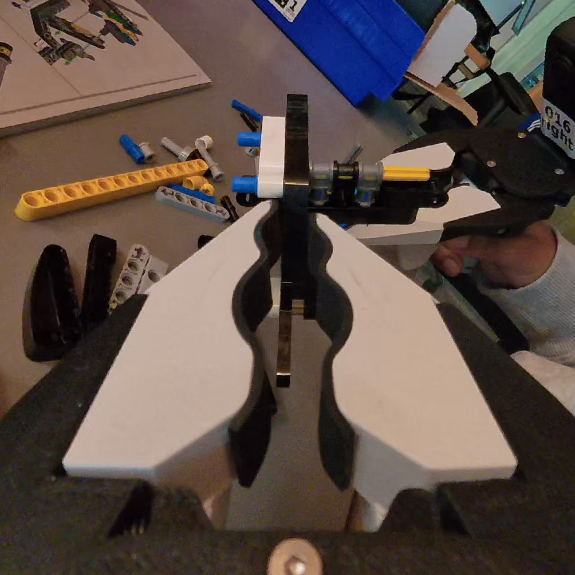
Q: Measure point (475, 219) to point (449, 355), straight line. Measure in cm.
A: About 20.9 cm.
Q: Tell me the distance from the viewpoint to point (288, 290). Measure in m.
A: About 0.149 m.
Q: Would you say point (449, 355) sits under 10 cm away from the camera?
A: Yes.
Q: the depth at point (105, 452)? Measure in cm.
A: About 6.9 cm.
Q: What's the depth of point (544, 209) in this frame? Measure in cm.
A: About 27.3 cm.
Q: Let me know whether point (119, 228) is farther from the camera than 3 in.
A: Yes.
